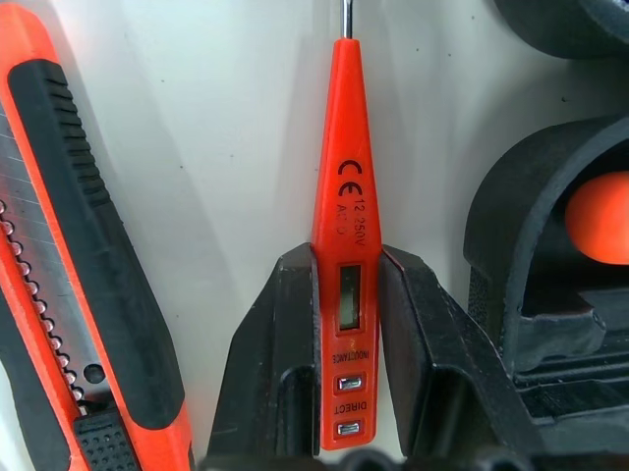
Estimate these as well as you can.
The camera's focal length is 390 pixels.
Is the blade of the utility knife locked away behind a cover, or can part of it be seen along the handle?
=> Part of the blade can be seen along the handle.
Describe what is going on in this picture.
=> A red-orange tester with a small display sits between two black gripper fingers above a pale surface. An orange and black utility knife lies to the left. On the right are dark curved objects, one with a rounded orange part inside it.
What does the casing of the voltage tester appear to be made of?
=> It appears to be made of plastic.
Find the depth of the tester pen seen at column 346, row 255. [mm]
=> 91
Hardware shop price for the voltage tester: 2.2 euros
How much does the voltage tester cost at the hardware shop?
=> The voltage tester costs 2.2 euros.
